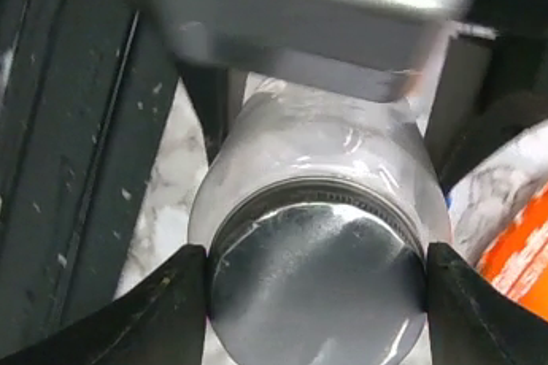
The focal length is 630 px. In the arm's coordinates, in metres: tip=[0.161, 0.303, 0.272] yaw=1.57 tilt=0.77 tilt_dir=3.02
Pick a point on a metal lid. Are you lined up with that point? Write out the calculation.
Metal lid: at (316, 280)
Where the gripper would land if lowered vertically: (318, 258)
Offset right in the image ≈ -0.001 m
Offset up in the image ≈ -0.003 m
Image right, in the arm's axes = (cos(yaw), sin(yaw)) = (cos(1.57), sin(1.57)) = (0.001, 1.000)
Image up, in the arm's axes = (-sin(yaw), cos(yaw)) = (-1.000, 0.001)
Move = offset right * image right + offset up * image up = -0.001 * (0.001, 1.000) + (-0.003) * (-1.000, 0.001) = (0.003, -0.001) m
Target = tip + move = (0.161, 0.303) + (0.003, -0.001) = (0.164, 0.302) m
Length of the move = sqrt(0.003^2 + (-0.001)^2) = 0.003 m
Lined up (within 0.02 m)? 0.003 < 0.02, so yes
